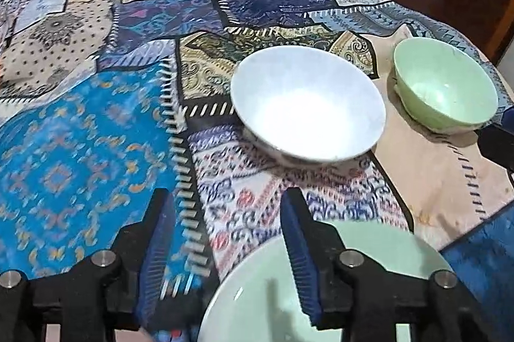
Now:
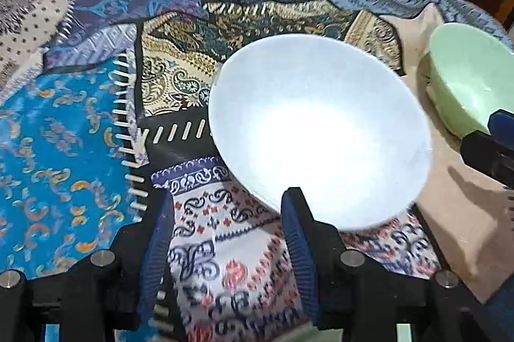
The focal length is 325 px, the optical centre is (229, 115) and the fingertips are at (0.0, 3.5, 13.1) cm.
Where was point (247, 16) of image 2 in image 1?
[257, 37]
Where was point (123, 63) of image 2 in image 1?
[167, 65]
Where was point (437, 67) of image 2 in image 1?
[400, 70]
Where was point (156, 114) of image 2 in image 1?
[192, 97]
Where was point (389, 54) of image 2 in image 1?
[364, 62]
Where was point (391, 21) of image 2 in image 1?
[368, 38]
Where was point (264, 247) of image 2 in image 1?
[267, 182]
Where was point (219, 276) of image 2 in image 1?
[234, 199]
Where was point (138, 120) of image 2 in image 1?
[180, 100]
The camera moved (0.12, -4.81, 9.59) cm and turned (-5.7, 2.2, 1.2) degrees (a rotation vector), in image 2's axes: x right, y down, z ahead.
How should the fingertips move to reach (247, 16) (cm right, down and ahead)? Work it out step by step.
Same point in image 1: (257, 37)
Lens distortion: small
Without the rotation = (257, 37) rotated by (5.7, -2.2, -1.2) degrees = (243, 2)
Shift in y = 2 - 16 = -14 px
Pixels from centre = 2 - 115 = -113 px
Depth = (focal length × move down - pixels from centre × move ahead) / shift = (325 × (-4.81) - (-113) × 9.59) / (-14) = (-1563.25 - (-1083.67)) / (-14) = -479.58 / (-14) = 34.3 cm
Right of the camera ≈ 1.9 cm
Down from the camera ≈ -10.9 cm
Offset = (right, down, depth) - fingertips = (1.9, -10.9, 34.3) - (0.0, 3.5, 13.1) = (1.9, -14.4, 21.2) cm
Between the fingers? no
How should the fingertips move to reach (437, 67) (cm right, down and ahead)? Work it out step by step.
Same point in image 1: (400, 70)
Lens distortion: too large to triangulate
Estimated depth ≈ 22.3 cm
Right of the camera ≈ 16.8 cm
Down from the camera ≈ -4.0 cm
Offset = (right, down, depth) - fingertips = (16.8, -4.0, 22.3) - (0.0, 3.5, 13.1) = (16.8, -7.5, 9.2) cm
Between the fingers? no
